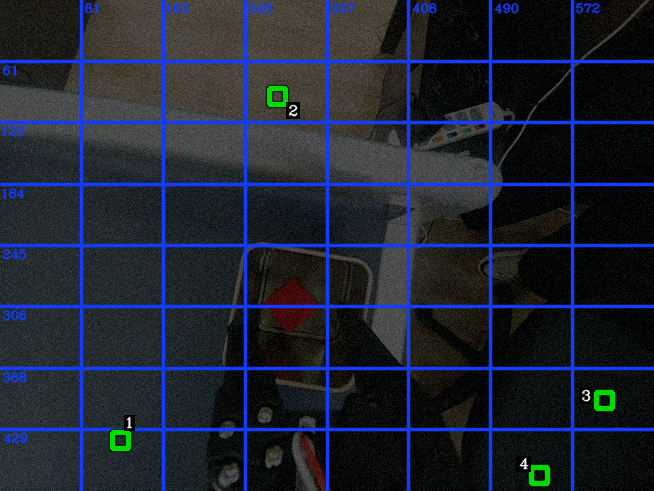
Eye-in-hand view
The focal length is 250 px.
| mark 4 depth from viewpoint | 44.9 cm |
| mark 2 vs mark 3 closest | mark 3 |
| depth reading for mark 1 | 20.8 cm |
